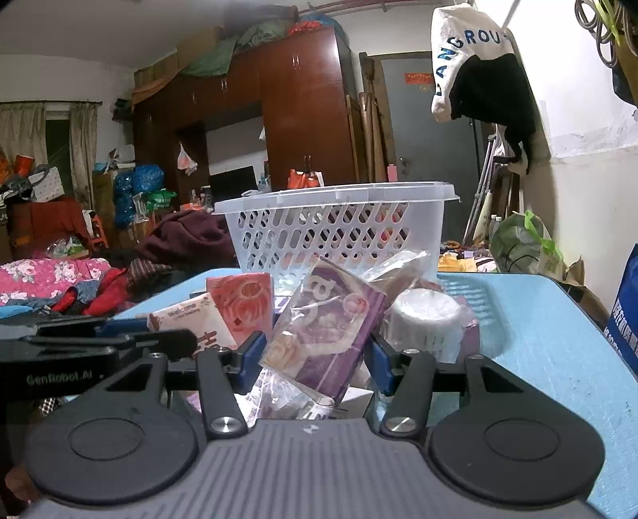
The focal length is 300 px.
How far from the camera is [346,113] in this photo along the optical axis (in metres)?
2.205

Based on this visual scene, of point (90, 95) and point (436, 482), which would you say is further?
point (90, 95)

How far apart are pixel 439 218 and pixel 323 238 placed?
0.392 ft

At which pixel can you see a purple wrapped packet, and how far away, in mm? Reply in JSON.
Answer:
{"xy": [331, 331], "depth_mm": 123}

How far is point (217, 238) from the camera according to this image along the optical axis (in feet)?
3.438

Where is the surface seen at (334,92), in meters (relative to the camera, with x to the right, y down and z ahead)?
(0.156, -1.442, 2.175)

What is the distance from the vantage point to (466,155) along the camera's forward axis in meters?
2.272

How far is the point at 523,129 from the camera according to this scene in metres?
0.921

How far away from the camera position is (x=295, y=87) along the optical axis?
88.69 inches

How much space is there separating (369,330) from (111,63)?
4.678 m

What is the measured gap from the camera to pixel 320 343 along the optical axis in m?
0.122

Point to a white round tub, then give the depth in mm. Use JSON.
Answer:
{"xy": [427, 319], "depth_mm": 141}

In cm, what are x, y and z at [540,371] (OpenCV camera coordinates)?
(16.9, 7.9, 16.7)

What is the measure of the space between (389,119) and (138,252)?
2.318 meters

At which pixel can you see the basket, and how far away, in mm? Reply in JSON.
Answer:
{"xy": [331, 236], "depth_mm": 304}

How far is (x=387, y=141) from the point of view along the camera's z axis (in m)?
2.516

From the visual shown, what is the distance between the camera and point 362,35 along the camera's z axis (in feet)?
7.733

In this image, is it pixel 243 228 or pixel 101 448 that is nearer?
pixel 101 448

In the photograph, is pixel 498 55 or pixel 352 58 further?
pixel 352 58

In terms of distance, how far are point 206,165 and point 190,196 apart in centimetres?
46.2
